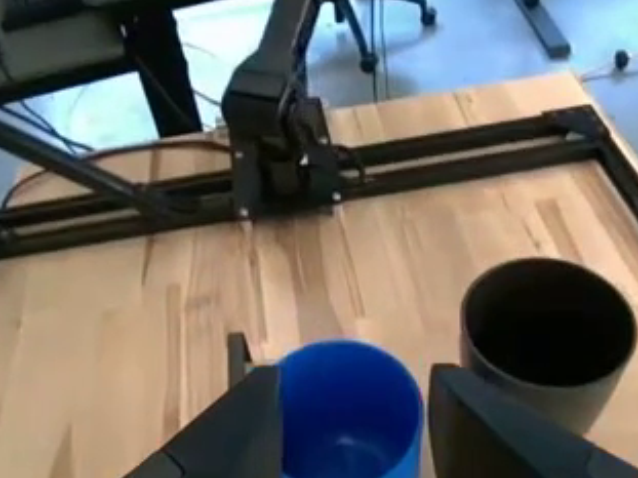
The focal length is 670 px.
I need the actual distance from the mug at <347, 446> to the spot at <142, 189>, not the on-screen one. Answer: About 46.8cm
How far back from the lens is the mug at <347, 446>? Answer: About 39.5cm
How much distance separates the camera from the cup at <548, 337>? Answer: About 34.4cm
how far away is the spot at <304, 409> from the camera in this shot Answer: About 36.9cm
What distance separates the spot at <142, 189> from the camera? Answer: About 76.6cm
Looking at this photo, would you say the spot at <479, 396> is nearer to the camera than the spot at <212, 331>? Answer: Yes
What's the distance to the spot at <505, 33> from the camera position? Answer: About 262.7cm
